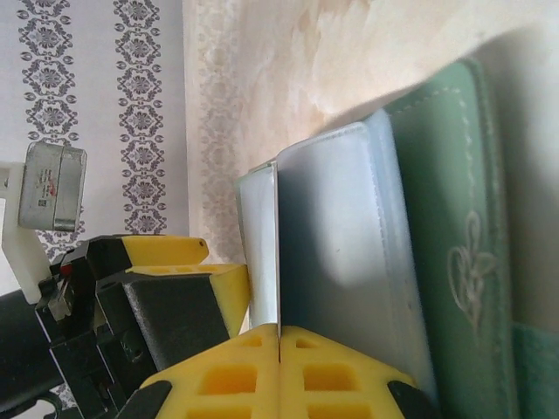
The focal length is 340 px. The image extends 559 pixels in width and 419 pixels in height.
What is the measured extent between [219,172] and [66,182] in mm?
132

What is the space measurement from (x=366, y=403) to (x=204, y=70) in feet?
1.126

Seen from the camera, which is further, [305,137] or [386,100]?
[305,137]

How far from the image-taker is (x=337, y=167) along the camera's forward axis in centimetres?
8.4

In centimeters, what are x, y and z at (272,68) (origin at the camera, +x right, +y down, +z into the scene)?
(-0.3, -6.5, 15.5)

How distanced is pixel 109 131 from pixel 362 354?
23.69 inches

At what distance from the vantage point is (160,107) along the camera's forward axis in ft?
1.926

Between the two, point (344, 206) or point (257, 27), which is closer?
point (344, 206)

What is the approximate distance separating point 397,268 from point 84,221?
0.606 meters

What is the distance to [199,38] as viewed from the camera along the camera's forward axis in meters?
0.362

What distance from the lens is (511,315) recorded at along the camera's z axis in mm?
53

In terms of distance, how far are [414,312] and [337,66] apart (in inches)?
2.84

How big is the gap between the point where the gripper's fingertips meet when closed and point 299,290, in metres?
0.020

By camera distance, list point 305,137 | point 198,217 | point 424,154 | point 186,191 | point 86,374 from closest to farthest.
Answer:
point 424,154 → point 305,137 → point 86,374 → point 198,217 → point 186,191

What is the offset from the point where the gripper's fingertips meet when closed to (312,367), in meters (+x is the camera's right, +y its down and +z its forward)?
(0.006, -0.004, -0.023)

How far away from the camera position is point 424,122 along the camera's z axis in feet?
0.209

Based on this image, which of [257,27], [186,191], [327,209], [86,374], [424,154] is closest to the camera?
[424,154]

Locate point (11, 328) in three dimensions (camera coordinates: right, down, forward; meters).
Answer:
(-0.128, 0.055, 0.163)

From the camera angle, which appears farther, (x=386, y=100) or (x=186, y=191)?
(x=186, y=191)

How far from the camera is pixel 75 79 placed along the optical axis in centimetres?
54.2

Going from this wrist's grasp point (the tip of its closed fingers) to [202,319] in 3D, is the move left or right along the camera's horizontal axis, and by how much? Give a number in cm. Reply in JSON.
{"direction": "left", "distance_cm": 3.6}

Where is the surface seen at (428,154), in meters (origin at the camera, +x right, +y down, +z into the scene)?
(0.027, -0.011, 0.063)

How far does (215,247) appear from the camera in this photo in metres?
0.325

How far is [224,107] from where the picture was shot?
0.260m

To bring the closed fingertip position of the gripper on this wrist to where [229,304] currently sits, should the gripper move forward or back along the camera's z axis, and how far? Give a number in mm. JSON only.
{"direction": "forward", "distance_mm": 68}

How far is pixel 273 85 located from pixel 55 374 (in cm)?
17.7

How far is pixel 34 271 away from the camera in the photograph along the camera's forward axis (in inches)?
6.63
